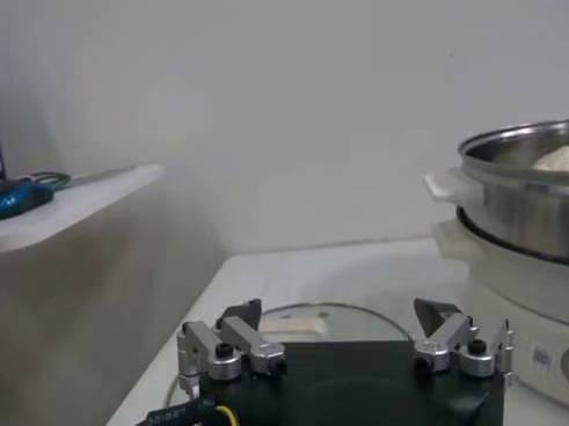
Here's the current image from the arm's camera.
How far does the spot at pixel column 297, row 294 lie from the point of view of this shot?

about 60.2 centimeters

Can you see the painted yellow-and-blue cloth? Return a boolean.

false

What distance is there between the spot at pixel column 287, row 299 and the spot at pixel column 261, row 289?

about 6.3 centimeters

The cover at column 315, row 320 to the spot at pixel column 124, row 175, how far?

about 41.0 centimeters

